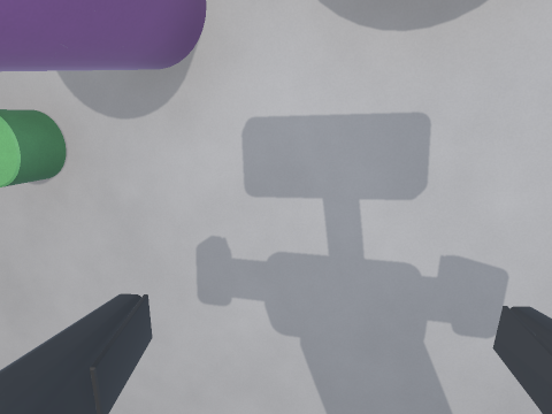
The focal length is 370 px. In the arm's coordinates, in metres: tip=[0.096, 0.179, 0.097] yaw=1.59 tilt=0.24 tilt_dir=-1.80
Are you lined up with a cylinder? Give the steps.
Cylinder: at (29, 147)
Where the gripper would land: (348, 240)
Error right in the picture ≈ -0.145 m
Error up in the picture ≈ 0.036 m
Picture right, in the arm's axes = (cos(yaw), sin(yaw)) = (cos(1.59), sin(1.59)) = (-0.019, 1.000)
Picture up, in the arm's axes = (-sin(yaw), cos(yaw)) = (-1.000, -0.019)
Move = error right · picture right + error up · picture up = -0.145 · (-0.019, 1.000) + 0.036 · (-1.000, -0.019) = (-0.033, -0.146) m
New position = tip + move = (0.096, 0.179) + (-0.033, -0.146) = (0.063, 0.033) m
Distance to move = √((-0.033)² + (-0.146)²) = 0.150 m
Lined up (within 0.02 m)? 0.150 ≥ 0.02, so no
